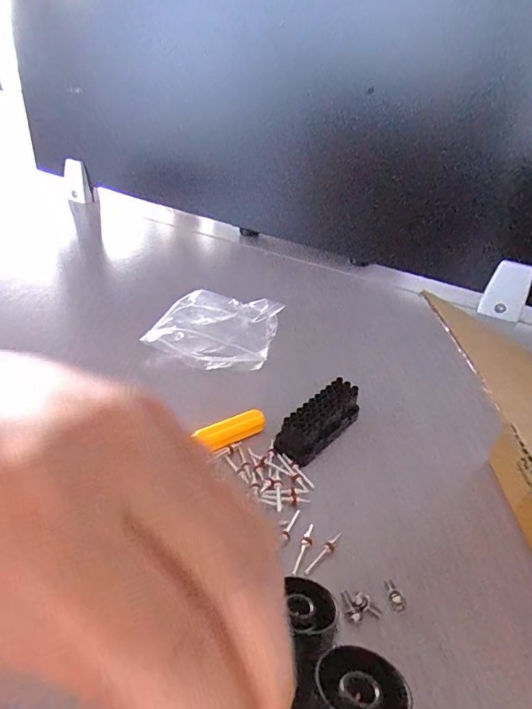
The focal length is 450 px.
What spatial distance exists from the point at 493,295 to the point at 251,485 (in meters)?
0.351

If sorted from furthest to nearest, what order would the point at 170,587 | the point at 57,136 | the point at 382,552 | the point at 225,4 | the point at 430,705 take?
the point at 57,136
the point at 225,4
the point at 382,552
the point at 430,705
the point at 170,587

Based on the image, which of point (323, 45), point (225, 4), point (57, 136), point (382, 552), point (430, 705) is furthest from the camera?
point (57, 136)

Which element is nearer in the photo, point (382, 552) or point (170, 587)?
point (170, 587)

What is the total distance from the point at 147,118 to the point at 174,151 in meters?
0.100

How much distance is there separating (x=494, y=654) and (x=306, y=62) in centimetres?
66.9

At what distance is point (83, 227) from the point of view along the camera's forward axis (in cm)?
73.2

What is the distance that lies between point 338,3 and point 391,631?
58.6 centimetres

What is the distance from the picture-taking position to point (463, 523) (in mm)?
271

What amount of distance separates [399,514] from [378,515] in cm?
1.4

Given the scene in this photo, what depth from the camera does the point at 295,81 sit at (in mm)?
624

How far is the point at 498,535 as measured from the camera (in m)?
0.264

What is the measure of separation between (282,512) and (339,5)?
53.5 centimetres

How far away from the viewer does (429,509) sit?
279 mm

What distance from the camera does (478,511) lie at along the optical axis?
0.913 feet

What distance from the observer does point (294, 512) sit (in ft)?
0.870

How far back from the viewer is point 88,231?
0.736 metres

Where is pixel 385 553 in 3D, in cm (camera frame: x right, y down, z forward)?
(6.7, 11.2, 25.1)

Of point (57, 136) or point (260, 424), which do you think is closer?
point (260, 424)

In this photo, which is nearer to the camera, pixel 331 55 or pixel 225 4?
pixel 225 4

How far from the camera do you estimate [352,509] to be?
273 mm

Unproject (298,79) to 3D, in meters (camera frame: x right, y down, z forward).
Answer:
(0.046, -0.387, 0.626)

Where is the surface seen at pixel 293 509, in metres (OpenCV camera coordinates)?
(0.017, 0.093, 0.267)
